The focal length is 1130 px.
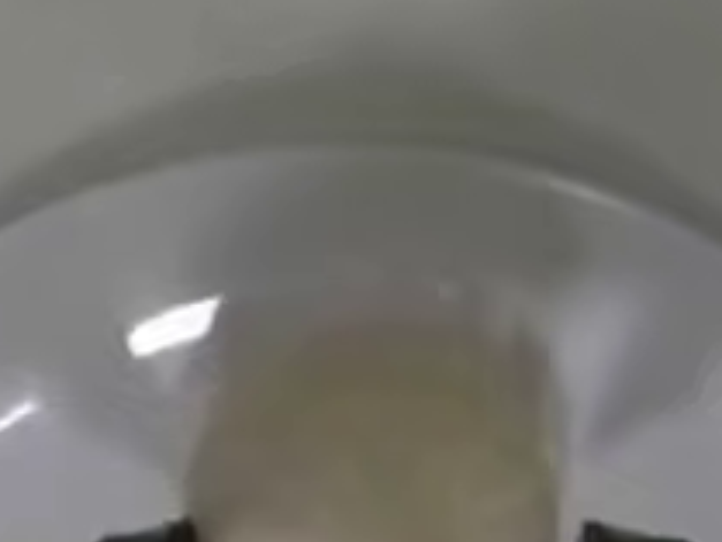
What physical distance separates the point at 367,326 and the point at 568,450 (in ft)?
0.17

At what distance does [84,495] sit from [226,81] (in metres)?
0.10

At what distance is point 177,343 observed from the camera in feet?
0.80

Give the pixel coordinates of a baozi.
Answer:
[374, 481]

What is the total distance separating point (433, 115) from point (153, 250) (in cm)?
7.3

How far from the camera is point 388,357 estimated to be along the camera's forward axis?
9.62 inches

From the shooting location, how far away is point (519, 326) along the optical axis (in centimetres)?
25.1

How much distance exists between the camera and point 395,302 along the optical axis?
0.813 feet

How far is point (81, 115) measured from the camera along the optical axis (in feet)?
0.84

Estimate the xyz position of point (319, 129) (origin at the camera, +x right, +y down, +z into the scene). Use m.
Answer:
(-0.010, -0.032, 0.261)

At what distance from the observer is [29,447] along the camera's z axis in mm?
239

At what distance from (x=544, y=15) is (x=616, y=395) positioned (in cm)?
9.1

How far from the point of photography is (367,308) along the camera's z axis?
24.7cm

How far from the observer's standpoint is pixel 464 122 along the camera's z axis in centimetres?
26.5

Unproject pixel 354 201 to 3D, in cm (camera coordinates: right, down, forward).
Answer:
(-0.2, -1.5, 24.4)
